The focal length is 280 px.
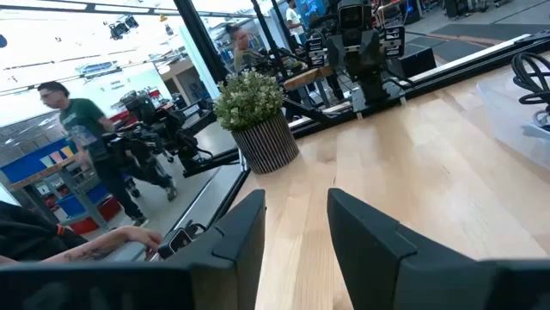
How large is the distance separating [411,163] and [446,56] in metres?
3.524

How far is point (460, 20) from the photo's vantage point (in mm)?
4607

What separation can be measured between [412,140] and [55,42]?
5.362 meters

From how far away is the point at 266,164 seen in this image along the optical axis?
0.623 metres

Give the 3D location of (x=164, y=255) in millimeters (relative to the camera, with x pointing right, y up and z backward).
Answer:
(-171, -154, -429)

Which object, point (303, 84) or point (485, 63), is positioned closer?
point (485, 63)

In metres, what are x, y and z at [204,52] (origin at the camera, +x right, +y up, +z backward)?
(-0.189, 0.276, -0.740)

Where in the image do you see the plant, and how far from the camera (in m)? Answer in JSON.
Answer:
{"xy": [253, 116], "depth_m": 0.580}

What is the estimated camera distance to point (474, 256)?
0.246 m

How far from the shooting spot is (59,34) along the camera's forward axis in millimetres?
4196

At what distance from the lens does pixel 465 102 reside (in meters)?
0.508

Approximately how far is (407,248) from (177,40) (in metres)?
5.868

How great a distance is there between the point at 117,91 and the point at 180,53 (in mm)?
1309

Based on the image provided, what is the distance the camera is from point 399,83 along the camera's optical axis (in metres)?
0.669

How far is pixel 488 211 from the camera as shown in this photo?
0.281 m

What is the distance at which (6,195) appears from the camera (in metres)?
2.568

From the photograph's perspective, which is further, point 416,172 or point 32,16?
point 32,16

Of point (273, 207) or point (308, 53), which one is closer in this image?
point (273, 207)
